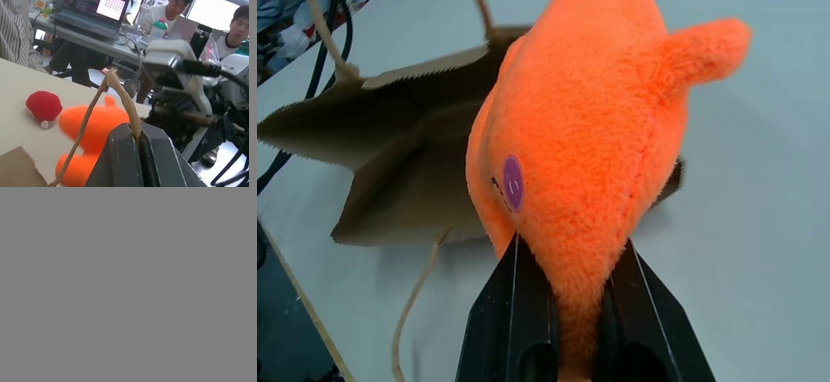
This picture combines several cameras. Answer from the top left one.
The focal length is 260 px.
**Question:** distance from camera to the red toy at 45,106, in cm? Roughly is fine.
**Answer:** Its depth is about 45 cm.

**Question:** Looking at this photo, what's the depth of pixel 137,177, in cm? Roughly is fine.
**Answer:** It's about 6 cm away.

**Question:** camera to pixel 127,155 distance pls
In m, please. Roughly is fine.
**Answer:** The depth is 0.07 m.

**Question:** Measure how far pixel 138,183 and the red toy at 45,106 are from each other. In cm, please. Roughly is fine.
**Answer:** About 42 cm.

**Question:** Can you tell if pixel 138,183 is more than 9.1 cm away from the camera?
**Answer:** No

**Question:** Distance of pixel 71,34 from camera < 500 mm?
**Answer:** No

